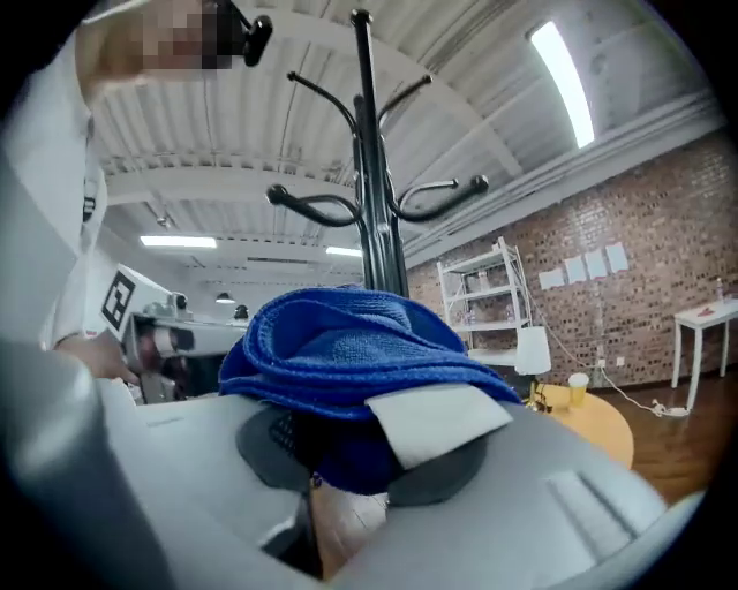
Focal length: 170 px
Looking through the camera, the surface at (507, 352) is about 67.4 in away.
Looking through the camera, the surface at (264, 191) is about 56.4 in away.
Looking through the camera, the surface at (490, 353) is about 72.4 in away.
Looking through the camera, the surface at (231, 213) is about 77.4 in away.
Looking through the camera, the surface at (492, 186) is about 73.6 in away.
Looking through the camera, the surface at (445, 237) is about 107.7 in away.
